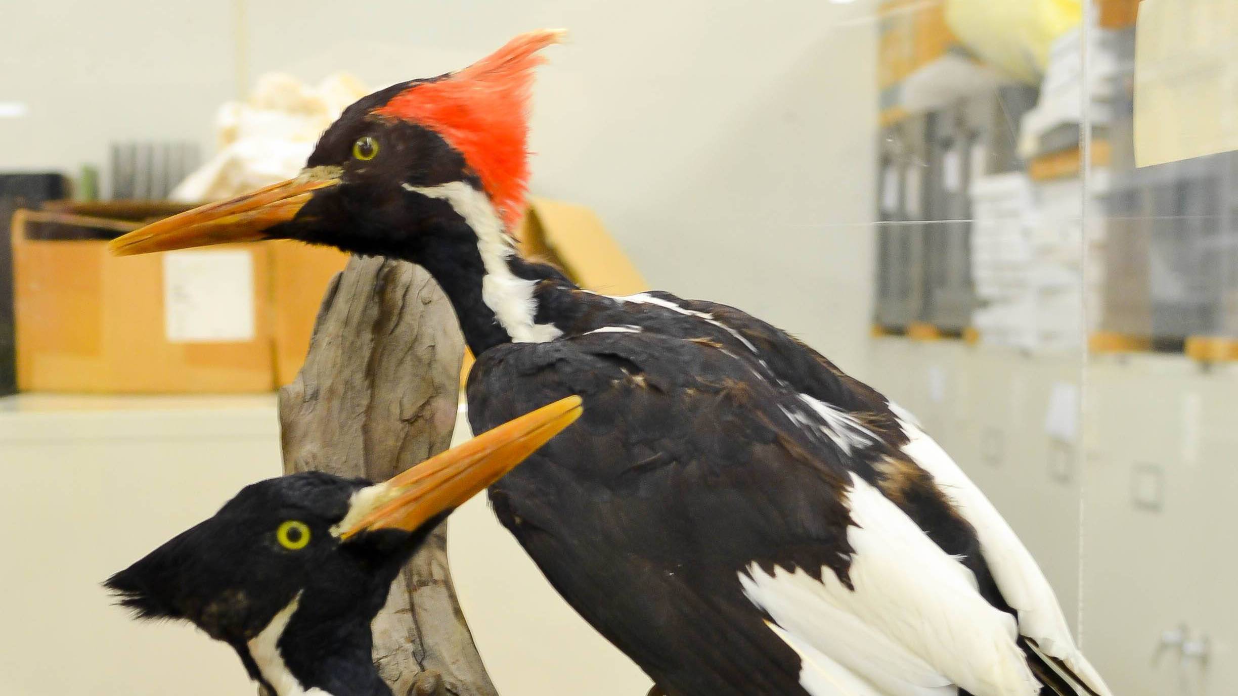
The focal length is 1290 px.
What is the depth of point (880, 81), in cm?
142.4
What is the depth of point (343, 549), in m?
0.894
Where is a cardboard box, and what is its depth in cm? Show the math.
Pixel: (134, 312)
Edges: (15, 290), (270, 337)
Apparent span = sqrt((270 - 15)^2 + (337 - 290)^2) = 259 px
Real span ≈ 28.0 cm
Depth = focal length * real span / apparent span = 1290 * 28.0 / 259 = 139.5 cm
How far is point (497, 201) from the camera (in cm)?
109.4
